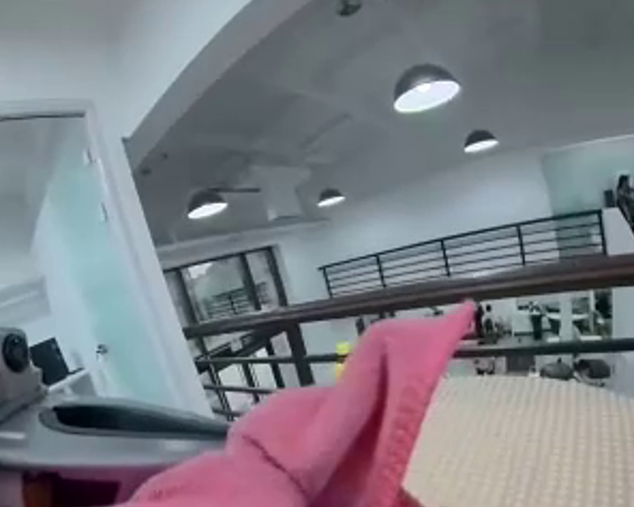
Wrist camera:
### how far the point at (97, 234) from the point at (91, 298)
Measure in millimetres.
about 651 millimetres

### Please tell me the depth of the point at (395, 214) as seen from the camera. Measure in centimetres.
about 798.2 centimetres

